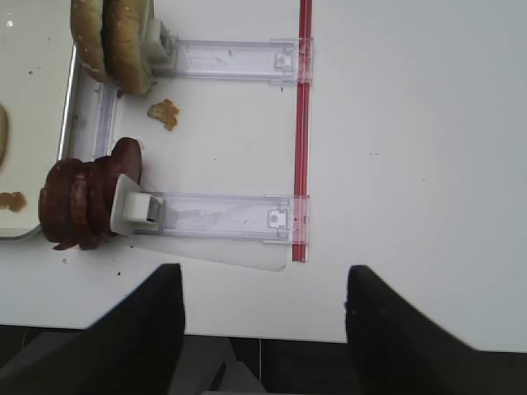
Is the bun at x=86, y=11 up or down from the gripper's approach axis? up
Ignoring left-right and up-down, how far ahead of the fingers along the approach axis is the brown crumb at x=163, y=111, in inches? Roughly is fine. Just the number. 9
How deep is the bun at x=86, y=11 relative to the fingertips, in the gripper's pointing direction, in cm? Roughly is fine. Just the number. 17
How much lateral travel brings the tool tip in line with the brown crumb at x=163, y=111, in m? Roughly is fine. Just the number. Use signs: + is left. +0.08
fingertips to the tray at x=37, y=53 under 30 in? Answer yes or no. yes
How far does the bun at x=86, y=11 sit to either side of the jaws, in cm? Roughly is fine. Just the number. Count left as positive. +11
